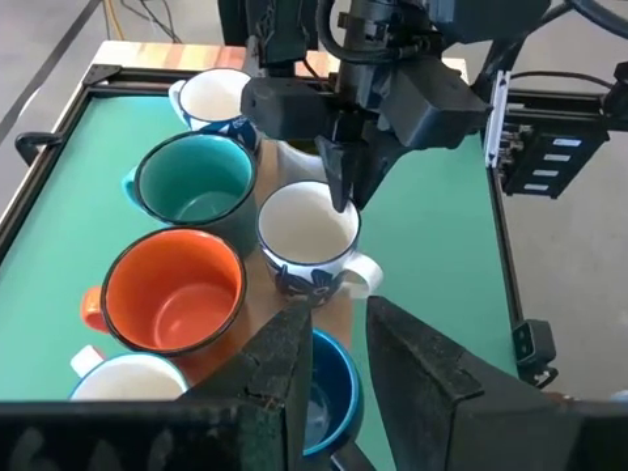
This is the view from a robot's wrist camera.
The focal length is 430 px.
- Judging by depth only, is pixel column 208, row 352 nearer to the viewer than pixel column 118, row 114?
- Yep.
- the depth at the white floral mug at column 308, row 236?
- ~0.353m.
- What is the distance between the camera and pixel column 427, row 190?
- ~0.681m.
- Can you see whether pixel column 165, row 117 or pixel column 561, row 292 is farther from the camera?
- Pixel column 561, row 292.
- Guess how far pixel column 338, row 279 is from the lens.
- ~0.359m.
- Report the depth value at pixel column 573, row 258.
- ~1.578m.
